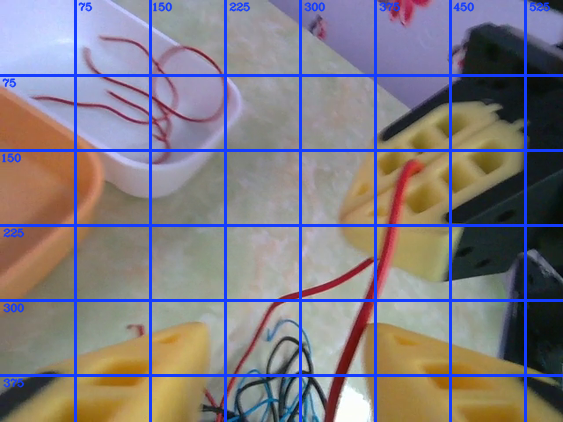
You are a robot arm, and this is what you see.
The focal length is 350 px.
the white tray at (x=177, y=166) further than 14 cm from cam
Yes
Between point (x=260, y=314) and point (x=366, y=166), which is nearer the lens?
Point (x=366, y=166)
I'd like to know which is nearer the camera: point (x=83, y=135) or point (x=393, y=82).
Point (x=83, y=135)
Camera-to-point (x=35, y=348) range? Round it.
24 cm
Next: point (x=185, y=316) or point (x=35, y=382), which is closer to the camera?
Point (x=35, y=382)
